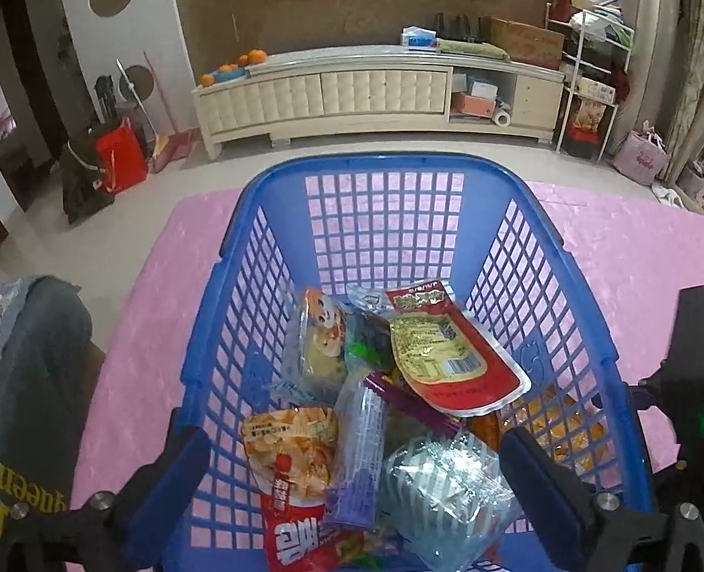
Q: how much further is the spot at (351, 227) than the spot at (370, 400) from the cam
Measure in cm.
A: 8.0 cm
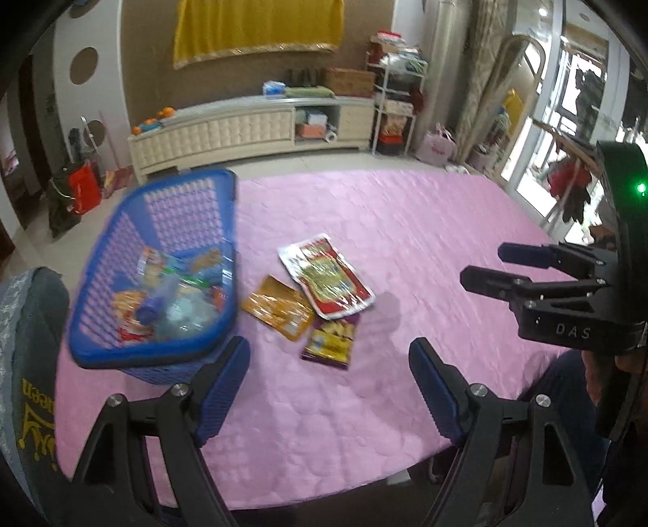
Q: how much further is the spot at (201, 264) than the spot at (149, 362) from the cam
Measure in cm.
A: 17.5 cm
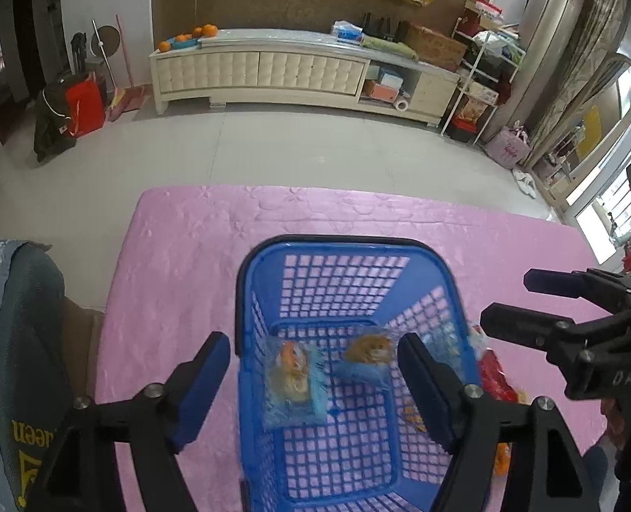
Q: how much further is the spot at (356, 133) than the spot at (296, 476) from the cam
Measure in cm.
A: 102.6 cm
